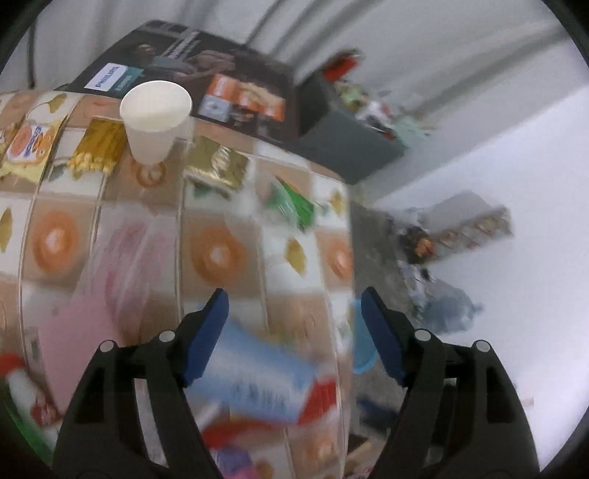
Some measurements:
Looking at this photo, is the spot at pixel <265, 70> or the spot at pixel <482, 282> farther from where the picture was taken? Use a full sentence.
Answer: Between the spot at pixel <265, 70> and the spot at pixel <482, 282>, the more distant from the lens is the spot at pixel <482, 282>.
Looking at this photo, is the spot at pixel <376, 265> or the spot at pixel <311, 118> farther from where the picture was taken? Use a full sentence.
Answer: Between the spot at pixel <376, 265> and the spot at pixel <311, 118>, the more distant from the lens is the spot at pixel <376, 265>.
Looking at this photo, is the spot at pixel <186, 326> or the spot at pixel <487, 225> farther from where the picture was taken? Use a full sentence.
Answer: Between the spot at pixel <186, 326> and the spot at pixel <487, 225>, the more distant from the lens is the spot at pixel <487, 225>.
